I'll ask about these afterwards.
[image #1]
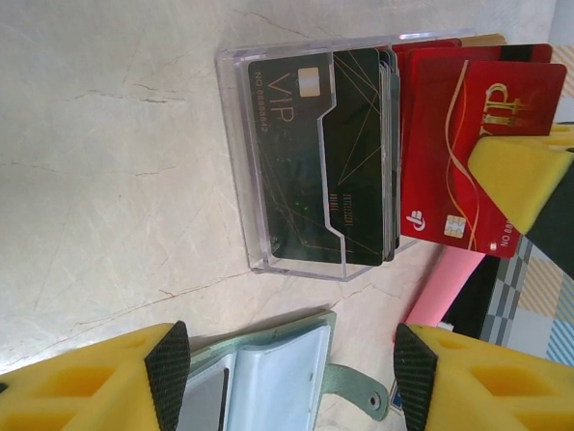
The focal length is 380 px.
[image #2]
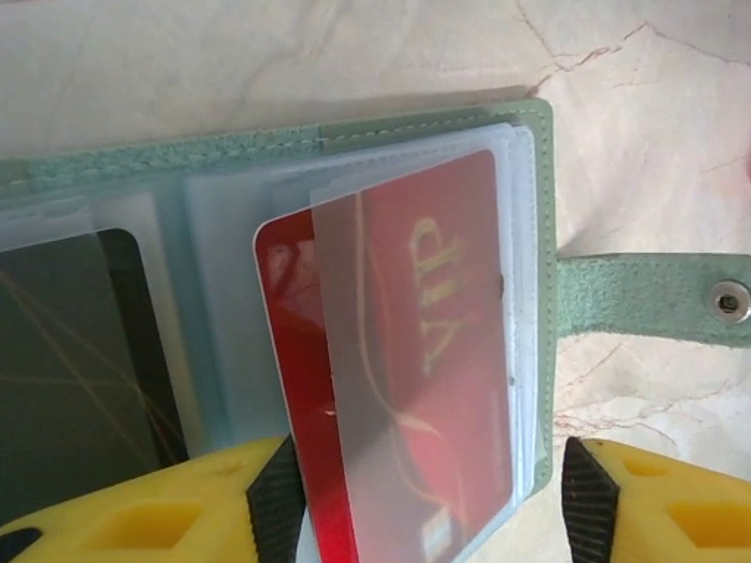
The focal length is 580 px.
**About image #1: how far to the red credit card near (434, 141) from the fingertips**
Roughly 11.6 cm

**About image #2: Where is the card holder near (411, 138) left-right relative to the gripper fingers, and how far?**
Left 0.4 cm

